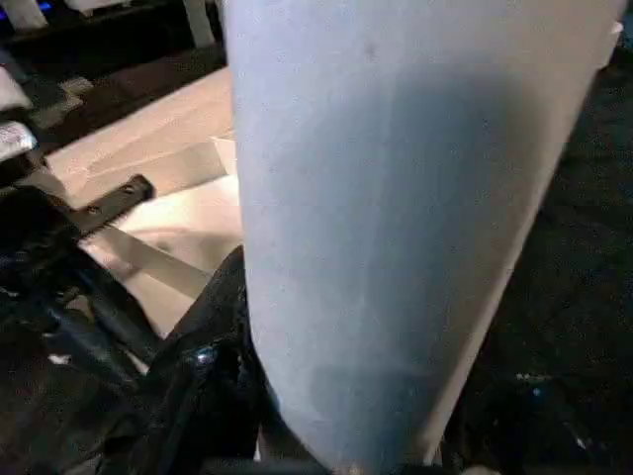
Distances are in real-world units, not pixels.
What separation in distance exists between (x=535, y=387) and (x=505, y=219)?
3.3 centimetres

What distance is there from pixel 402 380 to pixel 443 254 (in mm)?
24

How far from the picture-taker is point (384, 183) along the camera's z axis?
0.044 metres

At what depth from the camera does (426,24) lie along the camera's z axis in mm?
36

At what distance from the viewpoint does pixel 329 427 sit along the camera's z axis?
2.74 inches

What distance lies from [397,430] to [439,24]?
2.52 inches

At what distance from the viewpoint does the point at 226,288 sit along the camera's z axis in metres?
0.080

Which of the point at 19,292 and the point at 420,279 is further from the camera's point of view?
the point at 19,292

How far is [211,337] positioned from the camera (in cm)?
6.9

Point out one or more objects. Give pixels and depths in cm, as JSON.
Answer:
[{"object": "tube", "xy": [396, 197], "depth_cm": 4.5}]

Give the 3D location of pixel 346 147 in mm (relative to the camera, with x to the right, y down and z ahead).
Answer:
(3, -10, 43)

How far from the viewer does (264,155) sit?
4.8 centimetres

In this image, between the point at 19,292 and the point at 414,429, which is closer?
the point at 414,429

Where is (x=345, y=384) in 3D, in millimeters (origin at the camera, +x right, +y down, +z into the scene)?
(5, 23, 62)

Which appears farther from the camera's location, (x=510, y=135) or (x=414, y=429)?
(x=414, y=429)

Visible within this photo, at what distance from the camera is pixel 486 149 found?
0.042m

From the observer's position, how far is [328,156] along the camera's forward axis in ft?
0.144

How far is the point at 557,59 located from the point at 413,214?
2.1 centimetres
